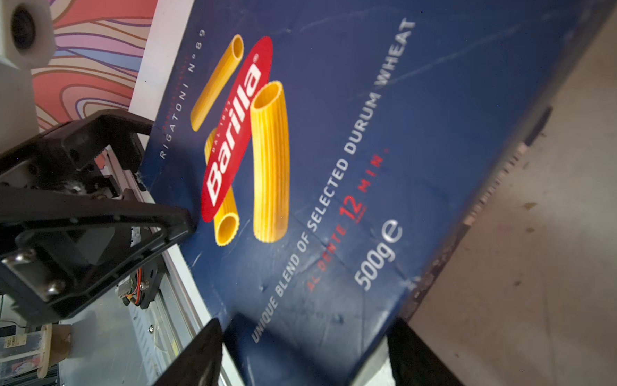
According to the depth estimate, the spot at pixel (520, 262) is 3.9 inches from the camera.
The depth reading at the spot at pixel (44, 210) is 3.7 inches.
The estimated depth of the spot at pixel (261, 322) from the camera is 3.2 inches.
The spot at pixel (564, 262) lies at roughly 3.6 inches from the camera.
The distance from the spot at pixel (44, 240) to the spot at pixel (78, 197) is 0.9 inches.
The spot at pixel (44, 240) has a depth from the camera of 4.0 inches.
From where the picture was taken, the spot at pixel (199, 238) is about 4.5 inches away.
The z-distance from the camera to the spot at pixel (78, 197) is 4.0 inches.
